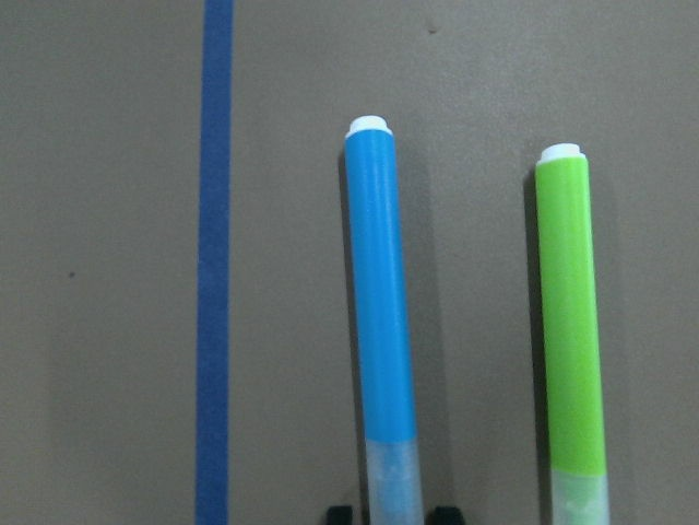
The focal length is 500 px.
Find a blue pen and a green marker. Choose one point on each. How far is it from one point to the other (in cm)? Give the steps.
Blue pen: pixel (369, 148), depth ≈ 15.4 cm
Green marker: pixel (573, 383), depth ≈ 14.5 cm
Difference in the image plane ≈ 9.1 cm
Depth difference = 15.4 - 14.5 = 0.9 cm
Total distance = sqrt(difference in the image plane^2 + depth difference^2) = sqrt(9.1^2 + 0.9^2) = 9.1 cm
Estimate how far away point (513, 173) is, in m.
0.167
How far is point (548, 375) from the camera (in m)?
0.150
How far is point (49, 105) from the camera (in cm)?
17.2
